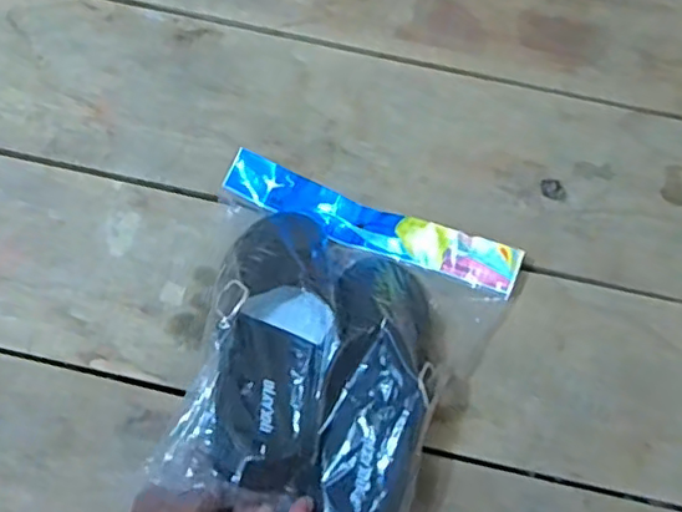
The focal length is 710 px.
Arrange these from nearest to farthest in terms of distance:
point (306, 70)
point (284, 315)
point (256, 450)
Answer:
point (256, 450) < point (284, 315) < point (306, 70)

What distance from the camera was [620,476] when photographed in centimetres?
67.0

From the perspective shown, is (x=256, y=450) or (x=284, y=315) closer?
(x=256, y=450)

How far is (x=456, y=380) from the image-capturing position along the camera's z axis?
0.659 metres

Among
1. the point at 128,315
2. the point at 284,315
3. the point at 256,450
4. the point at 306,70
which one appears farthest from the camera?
the point at 306,70

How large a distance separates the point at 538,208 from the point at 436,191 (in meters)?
0.101

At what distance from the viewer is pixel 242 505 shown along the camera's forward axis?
21.05 inches

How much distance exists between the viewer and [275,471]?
1.818 ft

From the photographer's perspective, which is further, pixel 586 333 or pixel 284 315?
pixel 586 333

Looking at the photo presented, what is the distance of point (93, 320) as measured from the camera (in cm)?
64.1

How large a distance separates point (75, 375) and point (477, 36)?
52.3 centimetres

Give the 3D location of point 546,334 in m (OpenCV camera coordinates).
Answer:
(0.192, 0.074, 0.693)

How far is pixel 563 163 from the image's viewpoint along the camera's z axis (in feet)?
2.374

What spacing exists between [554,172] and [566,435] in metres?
0.251

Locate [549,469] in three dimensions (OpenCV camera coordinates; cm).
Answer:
(18.7, 19.3, 66.3)

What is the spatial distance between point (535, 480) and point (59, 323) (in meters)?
0.461

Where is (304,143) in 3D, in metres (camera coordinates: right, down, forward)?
(-0.038, -0.111, 0.702)

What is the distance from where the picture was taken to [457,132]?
0.713m

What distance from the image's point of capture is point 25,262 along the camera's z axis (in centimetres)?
64.2

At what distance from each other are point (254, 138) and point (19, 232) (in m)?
0.246

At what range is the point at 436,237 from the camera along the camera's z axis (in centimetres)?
66.6

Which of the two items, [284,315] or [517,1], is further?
[517,1]

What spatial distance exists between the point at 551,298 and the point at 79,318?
449 mm
